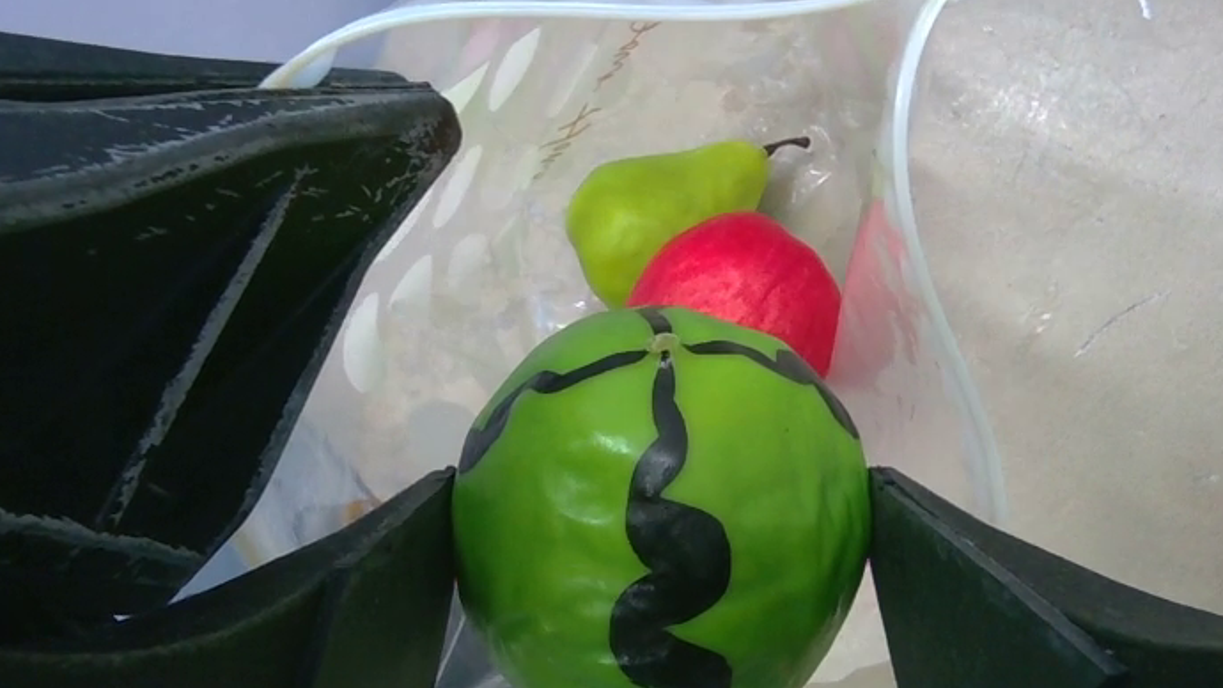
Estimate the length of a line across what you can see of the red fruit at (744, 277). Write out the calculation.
True span: about 6.3 cm
Edges: (662, 248), (839, 311)
Apparent span = sqrt((839 - 662)^2 + (311 - 248)^2) = 188 px
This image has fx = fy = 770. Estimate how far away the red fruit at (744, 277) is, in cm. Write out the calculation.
Distance from the camera = focal length * true span / apparent span = 770 * 6.3 / 188 = 25.8 cm
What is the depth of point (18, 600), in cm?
8.2
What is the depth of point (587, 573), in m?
0.108
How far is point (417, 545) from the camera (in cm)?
11.8
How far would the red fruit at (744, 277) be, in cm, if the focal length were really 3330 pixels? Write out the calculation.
Distance from the camera = focal length * true span / apparent span = 3330 * 6.3 / 188 = 111.6 cm
